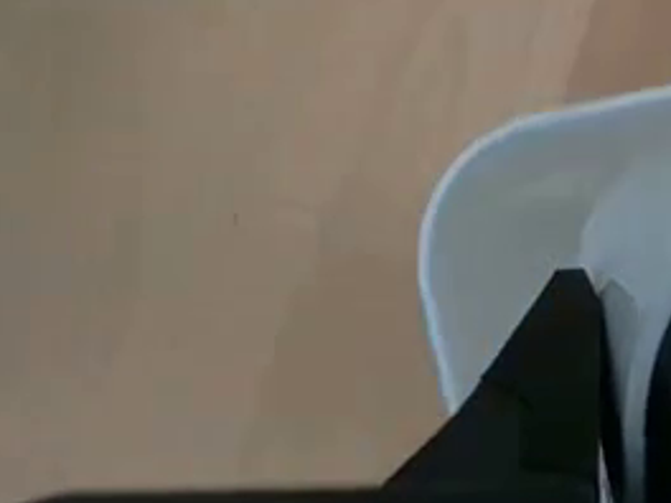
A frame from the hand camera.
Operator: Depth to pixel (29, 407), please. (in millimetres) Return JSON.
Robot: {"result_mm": 212}
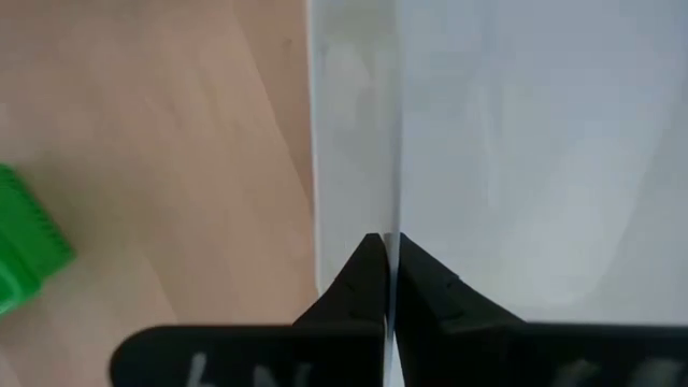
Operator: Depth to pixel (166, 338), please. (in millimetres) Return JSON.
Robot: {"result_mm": 32}
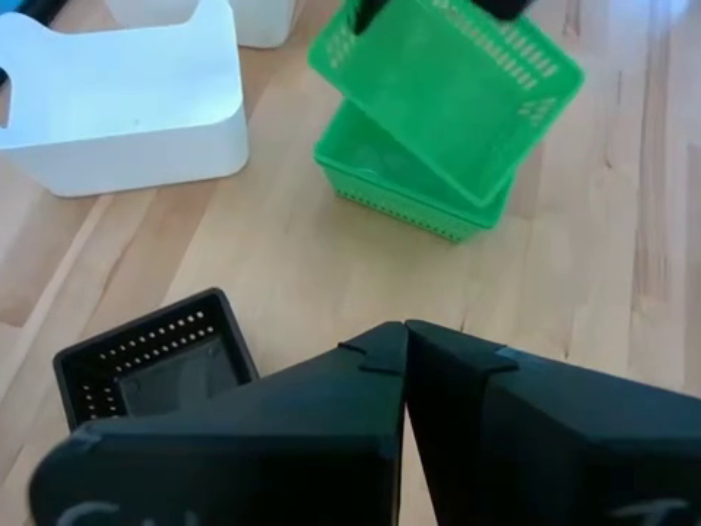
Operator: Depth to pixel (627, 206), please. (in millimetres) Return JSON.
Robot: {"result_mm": 446}
